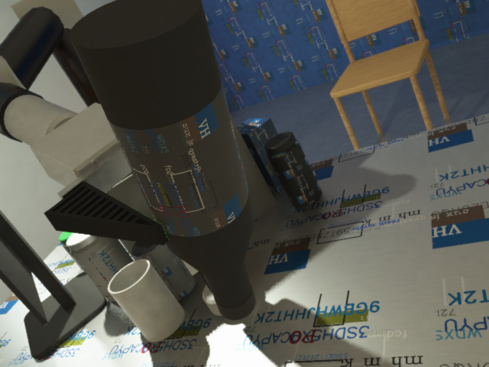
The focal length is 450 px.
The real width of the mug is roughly 7 cm.
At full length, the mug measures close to 14 cm.
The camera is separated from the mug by 71 cm.
